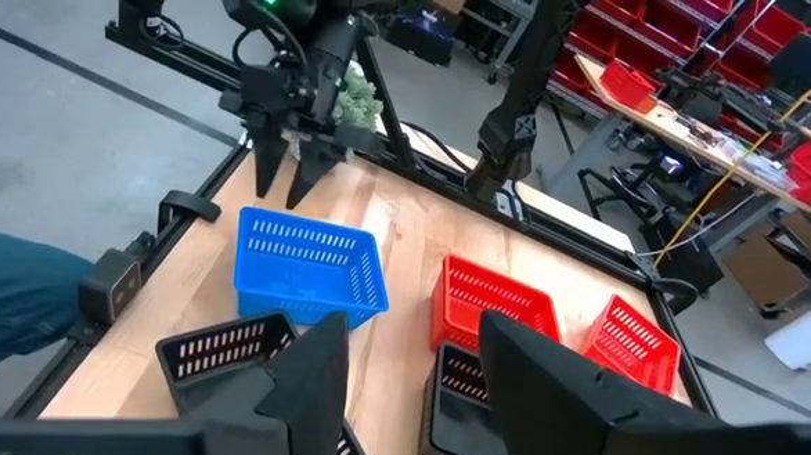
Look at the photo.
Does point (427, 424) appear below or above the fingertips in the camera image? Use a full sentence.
In the camera image, point (427, 424) is below the fingertips.
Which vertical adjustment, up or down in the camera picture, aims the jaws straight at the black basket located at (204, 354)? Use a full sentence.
Judging by the wrist camera, the tool tip reaches alignment with the black basket located at (204, 354) by moving down.
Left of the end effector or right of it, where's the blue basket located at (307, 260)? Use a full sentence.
The blue basket located at (307, 260) is positioned to the gripper's left.
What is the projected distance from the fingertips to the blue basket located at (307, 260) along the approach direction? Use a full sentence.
To be level with the blue basket located at (307, 260), the gripper must still advance 39.0 cm.
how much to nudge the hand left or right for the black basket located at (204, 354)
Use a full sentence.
Laterally, the black basket located at (204, 354) lies away from the gripper tips by 15.1 cm to the left.
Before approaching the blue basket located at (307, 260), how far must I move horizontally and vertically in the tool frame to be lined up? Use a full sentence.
Aligning the claw with the blue basket located at (307, 260) in the end effector's frame takes 8.8 cm to the left and 13.7 cm down.
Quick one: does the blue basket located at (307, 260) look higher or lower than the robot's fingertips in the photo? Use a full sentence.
In the photo, the blue basket located at (307, 260) appears higher than the robot's fingertips.
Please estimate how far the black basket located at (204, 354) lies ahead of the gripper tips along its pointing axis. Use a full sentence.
The approach-axis offset between the TCP and the black basket located at (204, 354) is 22.2 cm.
